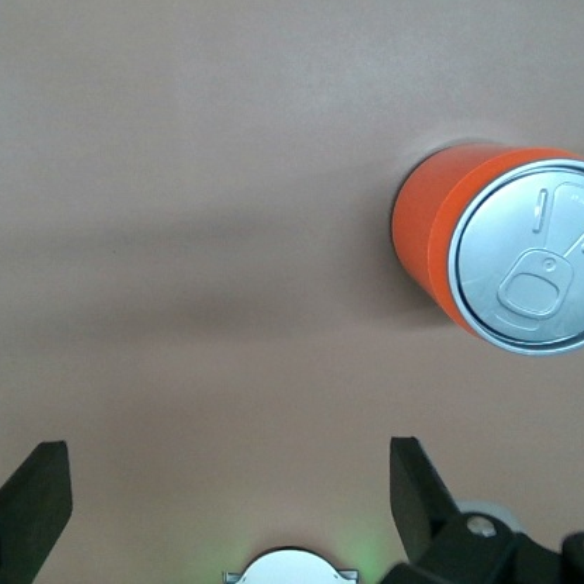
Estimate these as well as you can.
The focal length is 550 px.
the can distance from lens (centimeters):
44
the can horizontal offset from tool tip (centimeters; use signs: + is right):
23
